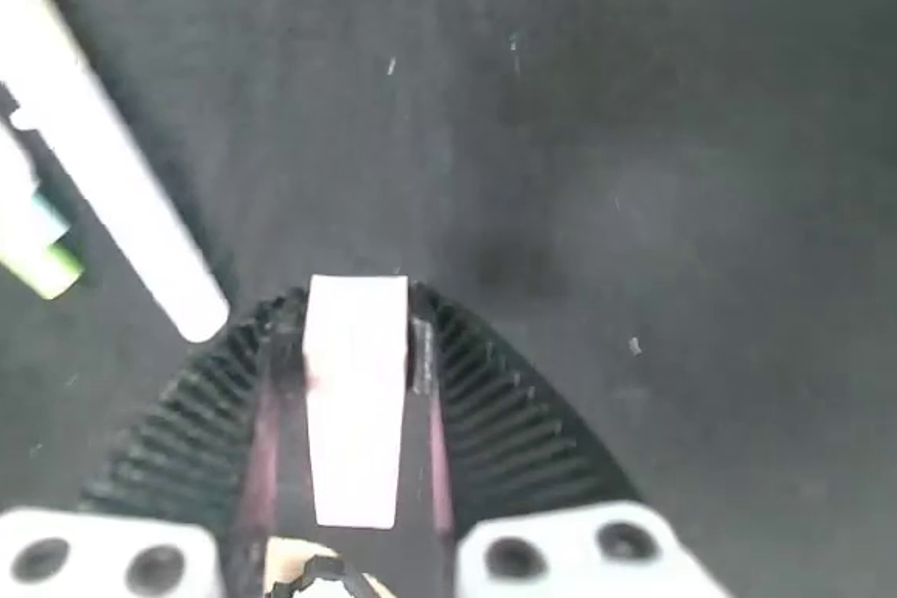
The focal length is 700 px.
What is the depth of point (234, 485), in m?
0.087
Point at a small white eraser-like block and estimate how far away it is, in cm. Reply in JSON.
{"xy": [355, 410], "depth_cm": 12.7}
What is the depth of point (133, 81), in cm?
15.3
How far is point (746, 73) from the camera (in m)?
0.138
